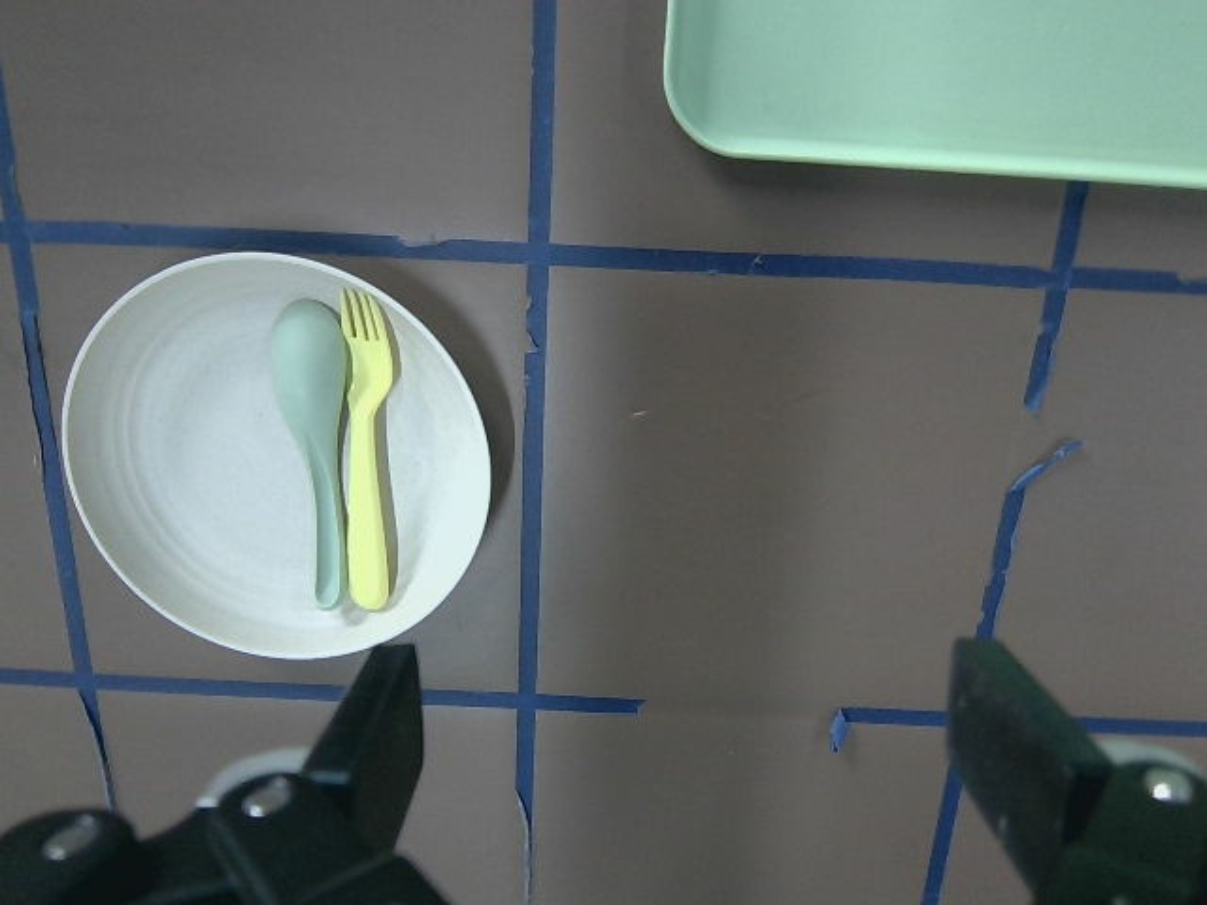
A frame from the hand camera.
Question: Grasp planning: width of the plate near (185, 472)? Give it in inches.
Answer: 7.9 inches

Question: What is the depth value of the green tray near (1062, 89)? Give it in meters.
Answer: 0.381 meters

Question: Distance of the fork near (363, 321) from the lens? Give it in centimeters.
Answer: 40.8 centimeters

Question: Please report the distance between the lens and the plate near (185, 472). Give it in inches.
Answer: 17.3 inches

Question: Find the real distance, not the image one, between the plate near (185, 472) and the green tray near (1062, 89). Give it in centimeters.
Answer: 44.5 centimeters

